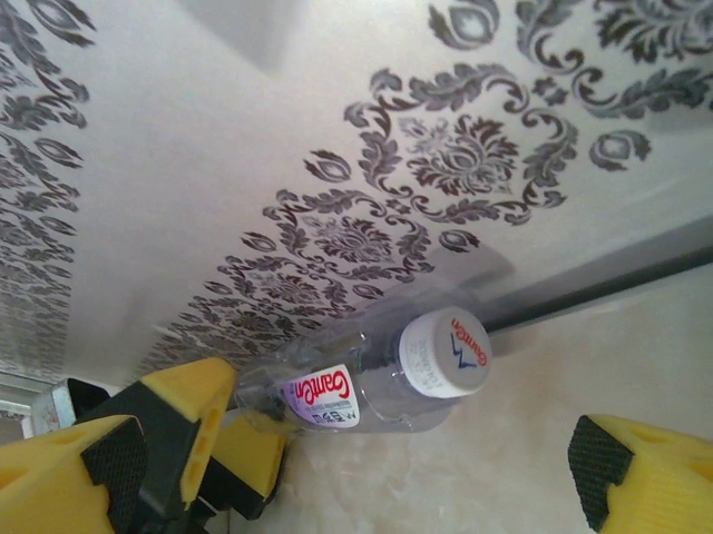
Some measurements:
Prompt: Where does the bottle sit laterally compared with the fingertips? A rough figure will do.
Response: 0.01 m left

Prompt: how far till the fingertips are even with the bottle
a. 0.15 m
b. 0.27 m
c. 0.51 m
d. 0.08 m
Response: d.

